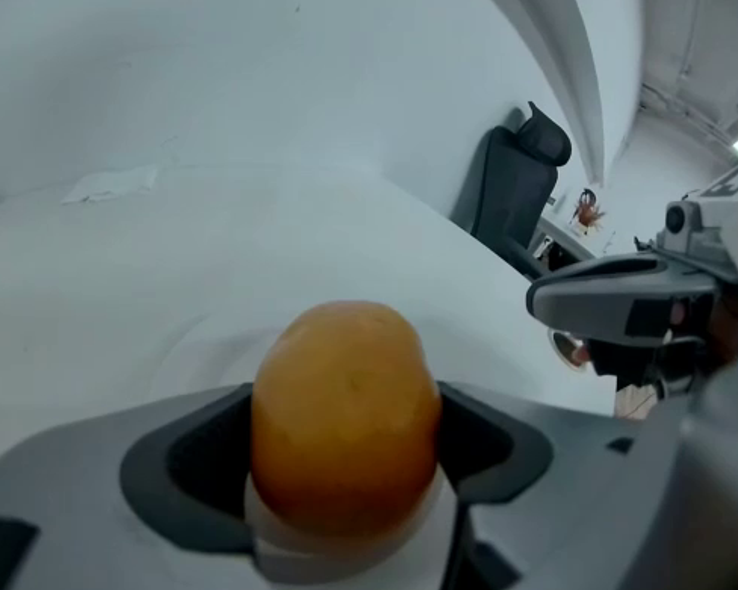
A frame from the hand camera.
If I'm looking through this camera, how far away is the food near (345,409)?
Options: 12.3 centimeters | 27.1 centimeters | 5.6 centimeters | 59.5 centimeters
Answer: 5.6 centimeters
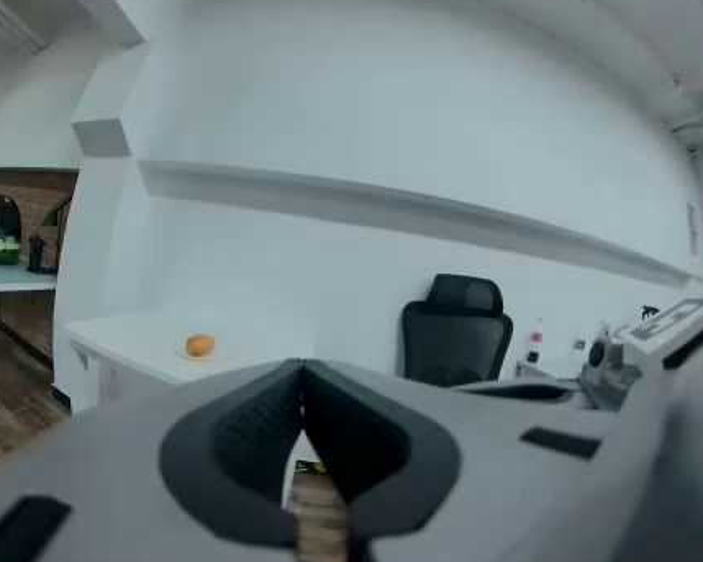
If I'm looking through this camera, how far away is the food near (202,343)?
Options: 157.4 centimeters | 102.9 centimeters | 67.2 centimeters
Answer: 67.2 centimeters
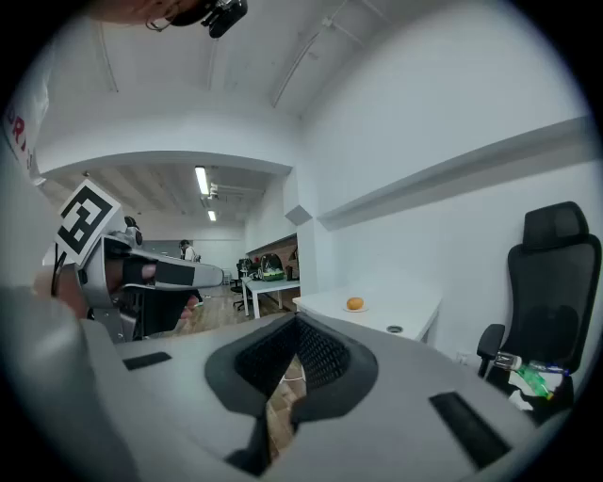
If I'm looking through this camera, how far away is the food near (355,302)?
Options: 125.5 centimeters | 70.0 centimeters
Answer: 70.0 centimeters
